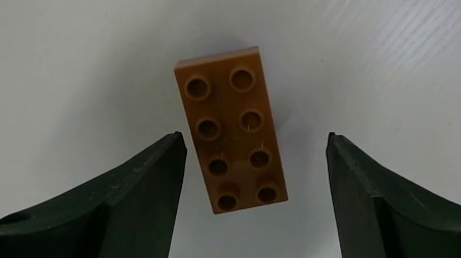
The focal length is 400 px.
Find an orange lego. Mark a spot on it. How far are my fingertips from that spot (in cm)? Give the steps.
Where the fingertips would meet: at (254, 141), depth ~ 14.9 cm
Orange lego: at (232, 127), depth ~ 14.7 cm
Forward = object depth - fingertip depth = 14.7 - 14.9 = -0.2 cm
Right of the fingertips ~ -0.8 cm
Down from the fingertips ~ -0.5 cm
Total distance = sqrt(forward**2 + right**2 + down**2) = sqrt((-0.2)**2 + (-0.8)**2 + (-0.5)**2) = 1.0 cm
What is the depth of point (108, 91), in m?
0.17
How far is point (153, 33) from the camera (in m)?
0.16
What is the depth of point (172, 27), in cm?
16.1
